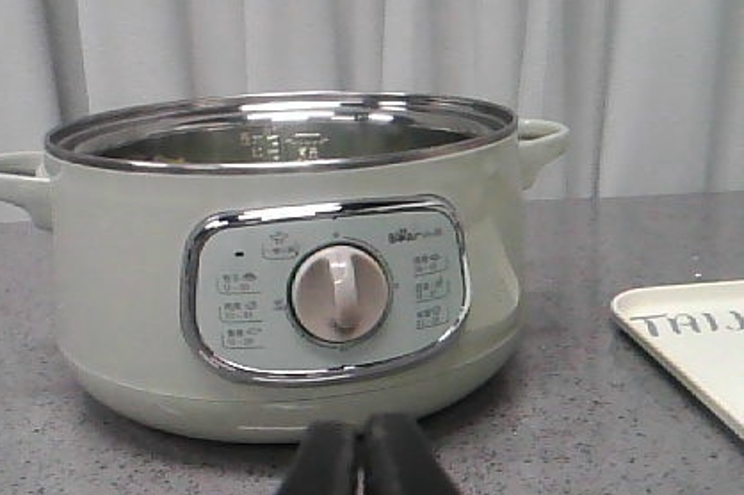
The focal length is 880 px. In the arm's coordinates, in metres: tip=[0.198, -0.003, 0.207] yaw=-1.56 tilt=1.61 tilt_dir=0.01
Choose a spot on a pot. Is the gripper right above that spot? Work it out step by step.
Pot: at (294, 266)
Spot straight below the gripper: below the image
Error right in the image ≈ -0.021 m
Error up in the image ≈ 0.219 m
Image right, in the arm's axes = (cos(yaw), sin(yaw)) = (cos(-1.56), sin(-1.56)) = (0.011, -1.000)
Image up, in the arm's axes = (-sin(yaw), cos(yaw)) = (1.000, 0.011)
Move = error right · image right + error up · image up = -0.021 · (0.011, -1.000) + 0.219 · (1.000, 0.011) = (0.219, 0.023) m
New position = tip + move = (0.198, -0.003) + (0.219, 0.023) = (0.417, 0.020) m
Length of the move = √(0.219² + 0.023²) = 0.220 m
Lined up (within 0.02 m)? 0.220 ≥ 0.02, so no
